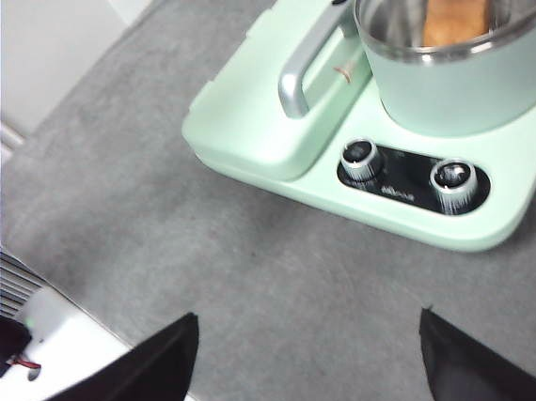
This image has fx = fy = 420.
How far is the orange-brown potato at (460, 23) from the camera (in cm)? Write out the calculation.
True span ≈ 4.5 cm
Endpoints: (425, 23), (486, 23)
Span in pixels = 486 − 425 = 61 px
Depth = focal length × true span ÷ span in pixels = 420 × 4.5 ÷ 61 = 31.0 cm
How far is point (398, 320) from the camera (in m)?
0.357
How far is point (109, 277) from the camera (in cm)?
51.2
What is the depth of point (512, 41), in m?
0.287
